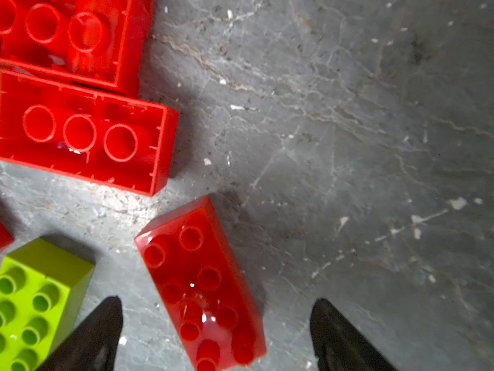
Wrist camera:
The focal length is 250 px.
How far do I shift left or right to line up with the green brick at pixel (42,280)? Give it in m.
0.072 meters left.
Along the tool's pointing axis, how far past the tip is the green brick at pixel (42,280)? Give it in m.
Approximately 0.013 meters.
